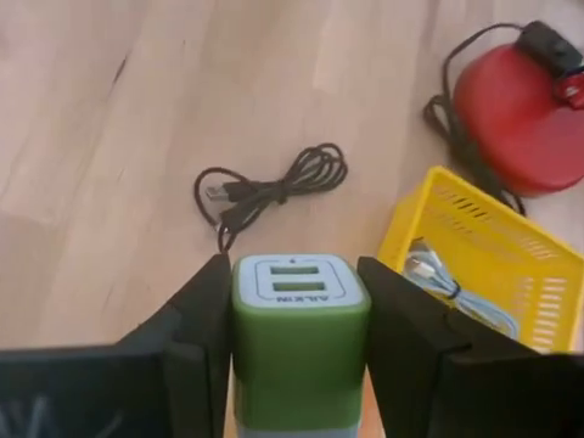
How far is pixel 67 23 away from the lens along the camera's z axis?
0.891ft

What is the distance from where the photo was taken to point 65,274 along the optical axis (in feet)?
0.799

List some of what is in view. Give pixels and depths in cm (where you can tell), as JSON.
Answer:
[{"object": "small yellow bin", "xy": [486, 263], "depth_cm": 35.6}, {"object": "coiled black cable", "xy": [267, 189]}, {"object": "table", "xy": [54, 183], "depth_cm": 25.0}]

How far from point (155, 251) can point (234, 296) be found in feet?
0.638

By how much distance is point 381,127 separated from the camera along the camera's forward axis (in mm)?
349

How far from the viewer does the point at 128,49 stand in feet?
0.931

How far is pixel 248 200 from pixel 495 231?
0.201 metres

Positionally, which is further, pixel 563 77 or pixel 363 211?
pixel 563 77

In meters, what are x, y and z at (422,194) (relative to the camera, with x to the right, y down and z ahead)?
(0.089, -0.017, 0.280)

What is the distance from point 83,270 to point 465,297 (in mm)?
288

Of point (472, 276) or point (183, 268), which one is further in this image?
point (472, 276)

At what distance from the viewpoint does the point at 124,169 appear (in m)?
0.268

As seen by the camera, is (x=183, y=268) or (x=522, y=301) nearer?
(x=183, y=268)

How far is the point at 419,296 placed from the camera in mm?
81

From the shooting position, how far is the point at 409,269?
0.316 meters

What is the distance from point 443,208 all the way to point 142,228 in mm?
228

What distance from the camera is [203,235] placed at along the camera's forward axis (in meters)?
0.279

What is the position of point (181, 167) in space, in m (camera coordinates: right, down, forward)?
(-0.080, -0.038, 0.282)
